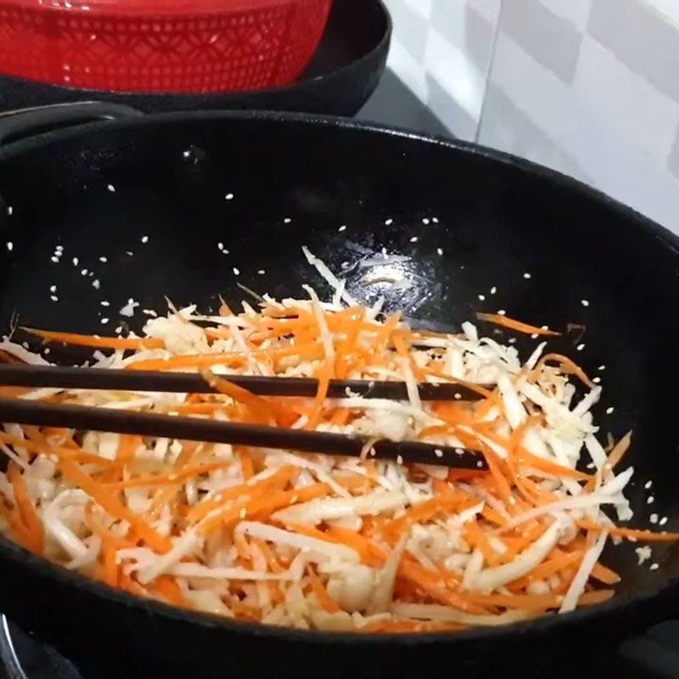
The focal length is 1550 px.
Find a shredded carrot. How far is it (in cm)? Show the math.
Position in the image: (113, 505)
Endpoints: (59, 461), (169, 550)
Size in pixels = sqrt((169 - 59)**2 + (550 - 461)**2) = 141 px
Actual size ~ 5.5 cm
Depth = focal length * actual size / size in pixels = 1550 * 5.5 / 141 = 60.5 cm
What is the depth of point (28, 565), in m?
0.476
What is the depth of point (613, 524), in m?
0.643
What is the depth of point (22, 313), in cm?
68.5
